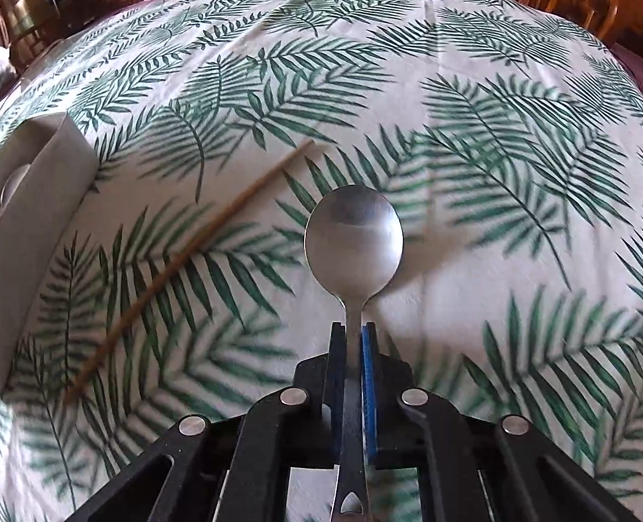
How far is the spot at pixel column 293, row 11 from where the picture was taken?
30.9 cm from the camera.
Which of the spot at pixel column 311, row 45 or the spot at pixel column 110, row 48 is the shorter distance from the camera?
The spot at pixel column 311, row 45 is nearer.
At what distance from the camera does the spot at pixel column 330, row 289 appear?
Approximately 13.9 cm.
